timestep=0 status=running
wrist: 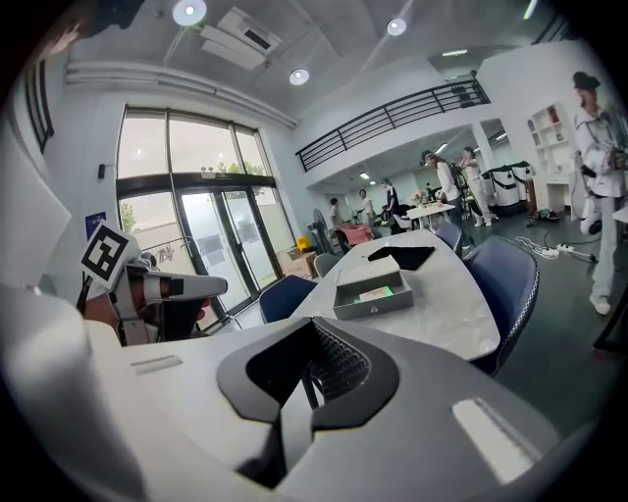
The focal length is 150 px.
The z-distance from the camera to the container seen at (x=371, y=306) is 0.4 meters.
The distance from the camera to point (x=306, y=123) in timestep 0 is 3.9 meters.
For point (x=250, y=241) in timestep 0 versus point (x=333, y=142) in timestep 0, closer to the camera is point (x=250, y=241) in timestep 0.
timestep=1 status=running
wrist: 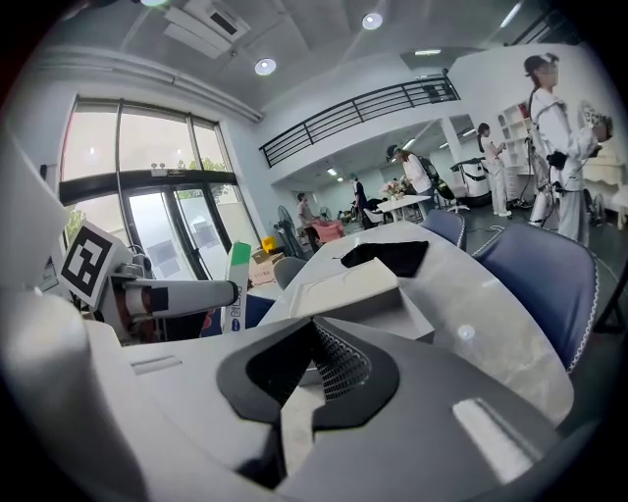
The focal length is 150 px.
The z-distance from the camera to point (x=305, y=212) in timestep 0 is 4.2 meters.
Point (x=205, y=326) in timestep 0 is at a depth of 1.9 meters.
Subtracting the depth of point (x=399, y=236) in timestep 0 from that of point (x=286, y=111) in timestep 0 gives 2.8 meters.
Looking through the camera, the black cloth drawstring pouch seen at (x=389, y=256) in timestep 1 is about 0.5 meters away.
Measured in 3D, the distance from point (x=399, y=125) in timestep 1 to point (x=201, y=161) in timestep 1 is 4.6 meters.
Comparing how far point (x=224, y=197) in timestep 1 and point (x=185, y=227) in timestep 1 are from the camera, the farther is point (x=224, y=197) in timestep 1.
